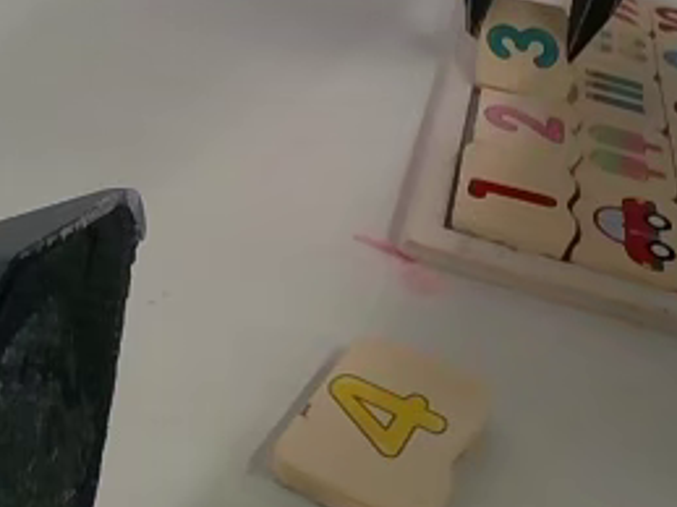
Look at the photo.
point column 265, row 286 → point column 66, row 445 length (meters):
0.116
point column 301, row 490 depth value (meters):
0.164
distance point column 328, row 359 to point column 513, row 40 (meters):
0.152
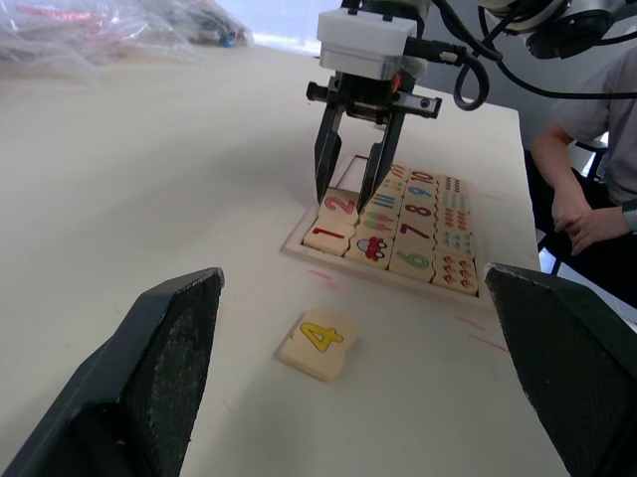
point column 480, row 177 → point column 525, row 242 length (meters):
0.124
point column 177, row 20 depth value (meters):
0.723
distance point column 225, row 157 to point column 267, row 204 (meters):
0.083
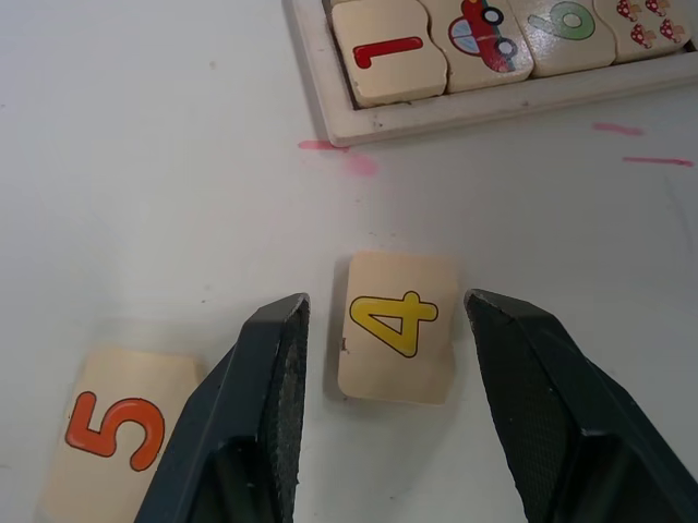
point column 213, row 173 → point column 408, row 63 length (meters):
0.063
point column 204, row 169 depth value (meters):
0.114
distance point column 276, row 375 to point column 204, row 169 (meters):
0.069
